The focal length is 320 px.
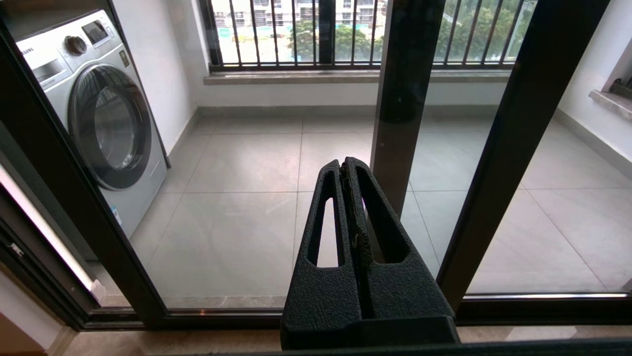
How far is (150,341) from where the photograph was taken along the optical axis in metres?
1.040

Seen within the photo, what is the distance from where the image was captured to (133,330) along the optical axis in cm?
106.7

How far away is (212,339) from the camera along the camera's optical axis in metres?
1.041

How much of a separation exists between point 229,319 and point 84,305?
488 millimetres

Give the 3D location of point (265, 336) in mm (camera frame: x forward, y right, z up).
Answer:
(1044, -164, -519)

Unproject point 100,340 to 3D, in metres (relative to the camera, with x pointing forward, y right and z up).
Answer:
(1.039, -0.710, -0.532)

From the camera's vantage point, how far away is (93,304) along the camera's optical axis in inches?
42.24

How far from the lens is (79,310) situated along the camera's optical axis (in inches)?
40.62

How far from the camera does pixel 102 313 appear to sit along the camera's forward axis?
41.97 inches

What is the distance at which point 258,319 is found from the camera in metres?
1.043

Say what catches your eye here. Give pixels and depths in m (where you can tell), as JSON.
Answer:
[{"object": "washing machine", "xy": [109, 124]}, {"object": "floor track", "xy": [222, 317], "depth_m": 1.032}]

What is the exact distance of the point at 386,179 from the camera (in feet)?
2.232
